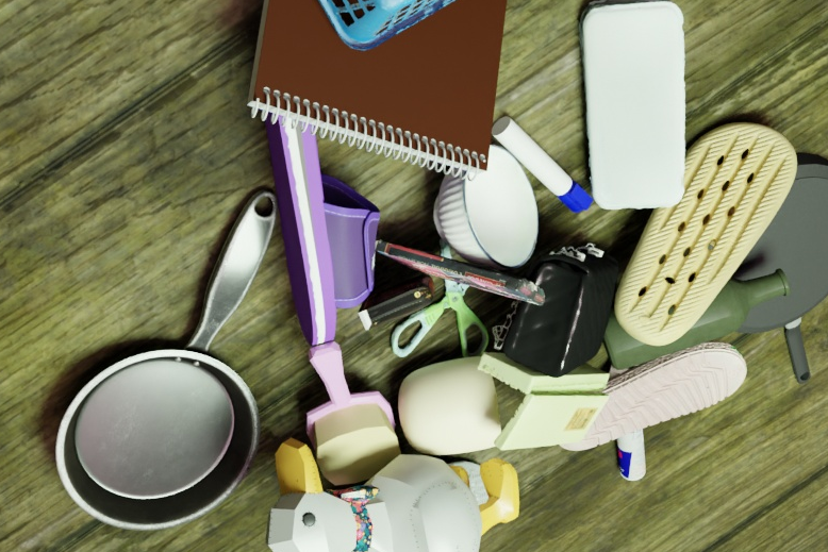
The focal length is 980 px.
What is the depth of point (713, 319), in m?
1.038
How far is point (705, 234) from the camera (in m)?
0.991
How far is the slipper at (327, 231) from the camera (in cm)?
86.1
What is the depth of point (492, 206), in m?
0.895
